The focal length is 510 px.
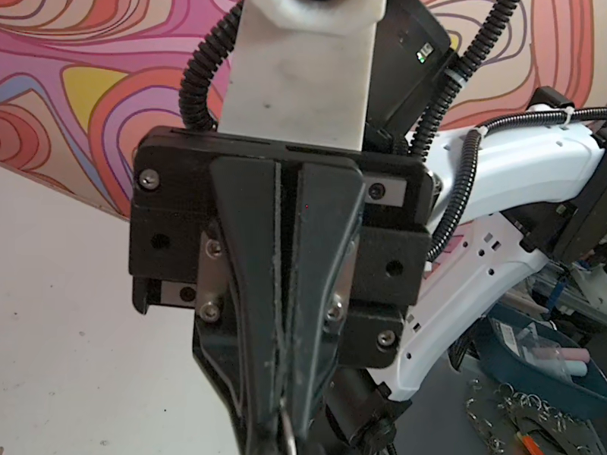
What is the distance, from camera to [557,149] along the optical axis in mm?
402

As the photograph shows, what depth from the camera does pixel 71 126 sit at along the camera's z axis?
0.752 m

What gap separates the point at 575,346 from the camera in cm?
101.1

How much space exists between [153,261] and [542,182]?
336 mm

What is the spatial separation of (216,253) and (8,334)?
472 millimetres

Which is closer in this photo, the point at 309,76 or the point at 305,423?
the point at 305,423

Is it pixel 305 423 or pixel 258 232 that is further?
pixel 258 232

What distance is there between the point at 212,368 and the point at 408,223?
84mm

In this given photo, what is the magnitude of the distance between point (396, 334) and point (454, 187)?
177 mm

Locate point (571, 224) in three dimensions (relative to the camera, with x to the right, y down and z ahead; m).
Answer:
(0.229, -0.004, 0.447)

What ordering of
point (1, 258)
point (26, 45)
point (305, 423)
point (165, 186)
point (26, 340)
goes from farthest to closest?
point (26, 45) → point (1, 258) → point (26, 340) → point (165, 186) → point (305, 423)

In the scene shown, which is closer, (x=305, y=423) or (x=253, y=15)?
(x=305, y=423)

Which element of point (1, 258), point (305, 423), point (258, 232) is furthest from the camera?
point (1, 258)

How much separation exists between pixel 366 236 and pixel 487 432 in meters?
0.704

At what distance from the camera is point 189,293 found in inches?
7.39

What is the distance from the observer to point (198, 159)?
16.2 cm

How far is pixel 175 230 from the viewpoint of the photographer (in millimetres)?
172

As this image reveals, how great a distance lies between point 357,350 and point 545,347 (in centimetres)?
89.1

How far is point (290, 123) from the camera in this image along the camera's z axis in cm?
17.7

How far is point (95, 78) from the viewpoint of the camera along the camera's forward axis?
2.330 feet

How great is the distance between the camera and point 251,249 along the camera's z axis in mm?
135

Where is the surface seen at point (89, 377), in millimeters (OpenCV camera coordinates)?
(-229, 147, 547)

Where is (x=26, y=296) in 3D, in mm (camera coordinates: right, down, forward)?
(-319, 72, 583)
